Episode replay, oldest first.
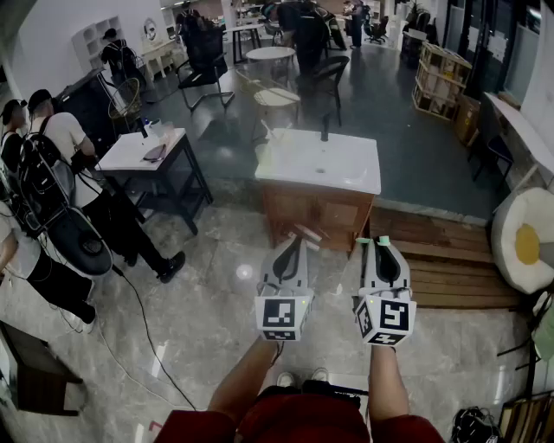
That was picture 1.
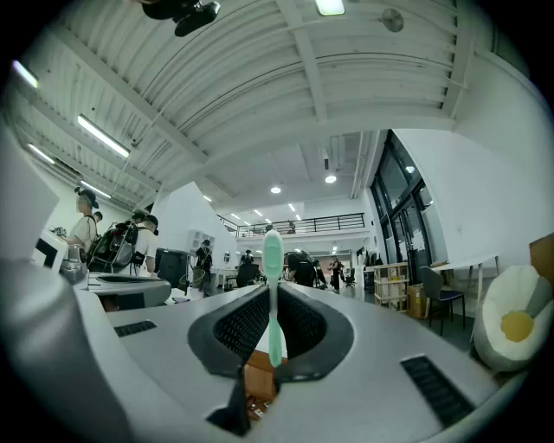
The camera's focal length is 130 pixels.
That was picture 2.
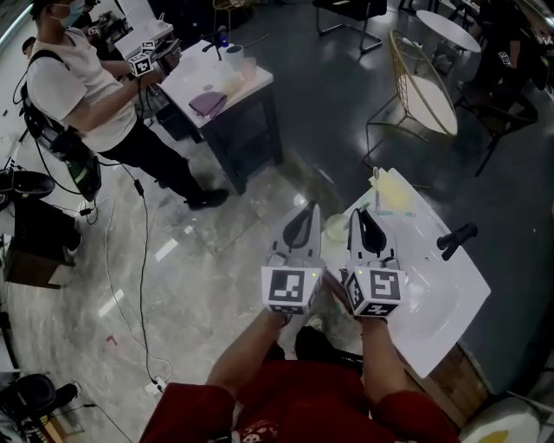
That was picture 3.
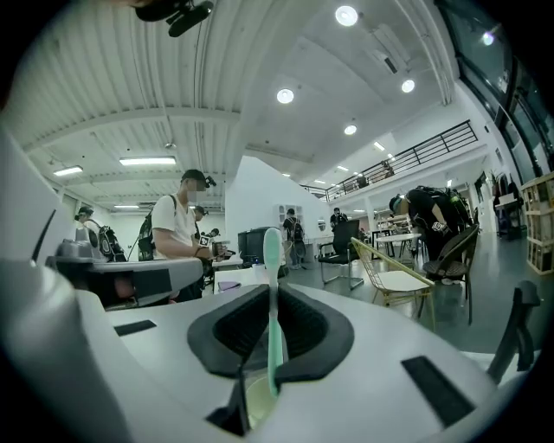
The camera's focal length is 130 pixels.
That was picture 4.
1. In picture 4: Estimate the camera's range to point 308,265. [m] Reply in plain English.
The depth of point 308,265 is 3.13 m.
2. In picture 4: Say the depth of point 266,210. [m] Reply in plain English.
Point 266,210 appears at a camera distance of 3.57 m.
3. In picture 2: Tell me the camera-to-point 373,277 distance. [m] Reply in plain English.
Looking through the camera, point 373,277 is about 3.81 m away.
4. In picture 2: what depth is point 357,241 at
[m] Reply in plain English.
Seen from the camera, point 357,241 lies at a depth of 5.72 m.
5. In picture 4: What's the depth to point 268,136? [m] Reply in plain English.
The camera is separated from point 268,136 by 5.14 m.
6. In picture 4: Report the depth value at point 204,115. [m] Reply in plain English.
The range from the camera to point 204,115 is 1.33 m.
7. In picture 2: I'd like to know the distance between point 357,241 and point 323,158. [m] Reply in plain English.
Straight-line distance, point 357,241 to point 323,158: 4.28 m.
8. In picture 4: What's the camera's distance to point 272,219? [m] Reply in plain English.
The distance between the lens and point 272,219 is 3.60 m.
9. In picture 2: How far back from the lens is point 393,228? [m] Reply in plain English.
Point 393,228 has a depth from the camera of 3.48 m.
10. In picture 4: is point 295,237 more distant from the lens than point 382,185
No
